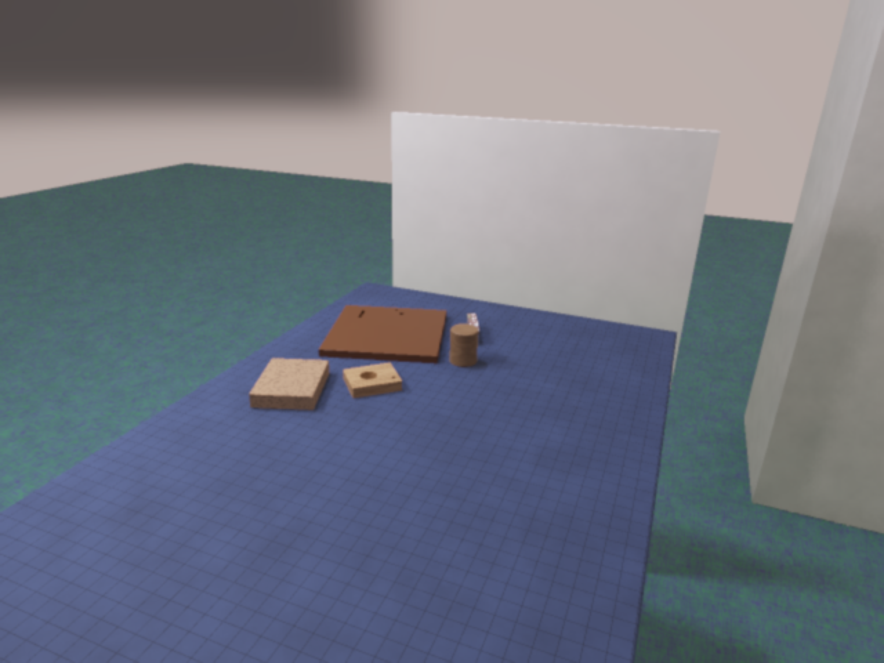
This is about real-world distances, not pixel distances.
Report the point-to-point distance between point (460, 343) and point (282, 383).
248 mm
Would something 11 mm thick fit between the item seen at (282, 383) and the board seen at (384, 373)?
Yes
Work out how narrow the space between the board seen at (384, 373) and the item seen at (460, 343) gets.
90 mm
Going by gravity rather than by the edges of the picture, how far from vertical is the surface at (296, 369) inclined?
90 degrees
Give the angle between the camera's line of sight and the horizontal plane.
24 degrees
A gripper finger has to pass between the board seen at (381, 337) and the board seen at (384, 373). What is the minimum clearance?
35 mm
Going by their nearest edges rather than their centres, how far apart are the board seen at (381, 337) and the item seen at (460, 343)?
17 mm
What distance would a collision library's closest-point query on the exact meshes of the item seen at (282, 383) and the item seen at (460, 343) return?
173 mm
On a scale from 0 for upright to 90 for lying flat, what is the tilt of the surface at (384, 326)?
90 degrees
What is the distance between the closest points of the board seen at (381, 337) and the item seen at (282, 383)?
48 mm
